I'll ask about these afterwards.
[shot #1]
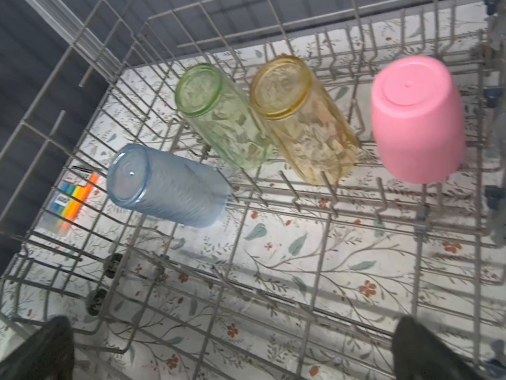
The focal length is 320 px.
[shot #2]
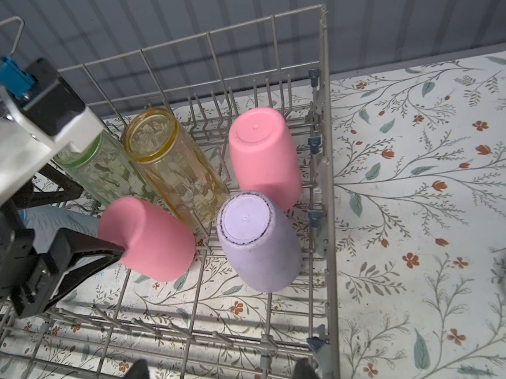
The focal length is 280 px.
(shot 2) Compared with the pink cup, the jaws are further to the right in the image.
